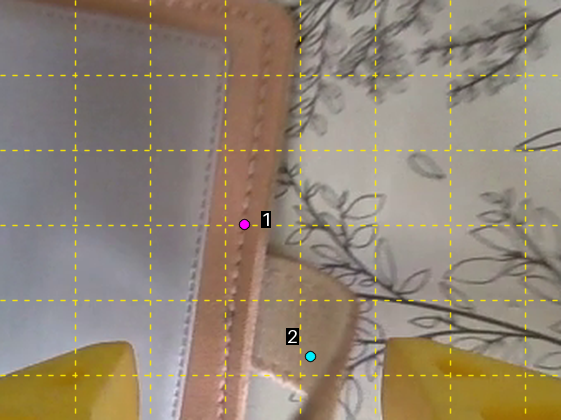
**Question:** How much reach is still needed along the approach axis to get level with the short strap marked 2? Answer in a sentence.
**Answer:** The fingertips would draw level with the short strap marked 2 after a forward move of 13 mm.

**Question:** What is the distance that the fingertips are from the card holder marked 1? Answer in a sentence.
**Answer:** Measured from the fingertips, the card holder marked 1 is 24 mm away.

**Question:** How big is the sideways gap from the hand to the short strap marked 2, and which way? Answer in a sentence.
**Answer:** Seen from the wrist camera, the short strap marked 2 is offset from the fingertips by 9 mm right.

